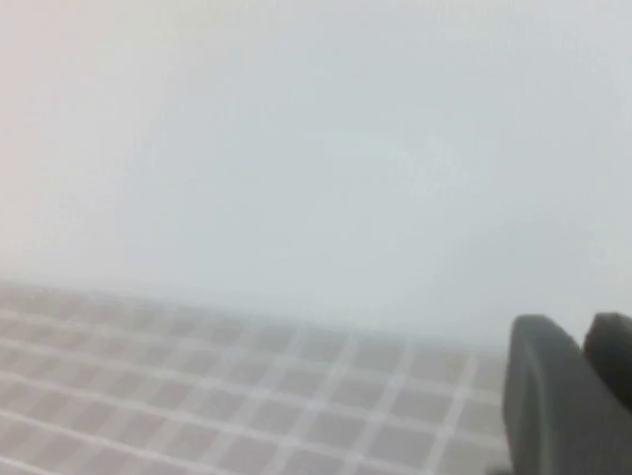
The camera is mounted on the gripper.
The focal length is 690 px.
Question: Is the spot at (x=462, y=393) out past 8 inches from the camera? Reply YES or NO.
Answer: YES

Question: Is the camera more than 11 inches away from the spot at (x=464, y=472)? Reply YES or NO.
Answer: YES

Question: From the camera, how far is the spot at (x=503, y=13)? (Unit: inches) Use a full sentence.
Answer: From the viewpoint of this photo, the spot at (x=503, y=13) is 15.4 inches away.

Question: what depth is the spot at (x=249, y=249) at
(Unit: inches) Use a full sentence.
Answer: The spot at (x=249, y=249) appears at a camera distance of 21.8 inches.

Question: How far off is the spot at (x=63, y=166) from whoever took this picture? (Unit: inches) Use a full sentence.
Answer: The distance between the lens and the spot at (x=63, y=166) is 23.4 inches.

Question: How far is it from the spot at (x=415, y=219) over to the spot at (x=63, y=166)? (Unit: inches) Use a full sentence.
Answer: In the real scene, the spot at (x=415, y=219) and the spot at (x=63, y=166) are separated by 12.4 inches, point to point.

